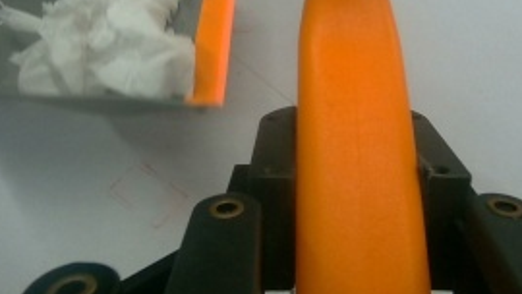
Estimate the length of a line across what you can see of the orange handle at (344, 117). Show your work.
Physical span ~ 2.2 cm
Edge pixels: (298, 117), (410, 117)
Span in pixels = 410 - 298 = 112 px
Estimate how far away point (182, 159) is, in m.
0.251
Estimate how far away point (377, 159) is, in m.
0.079
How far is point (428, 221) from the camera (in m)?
0.078
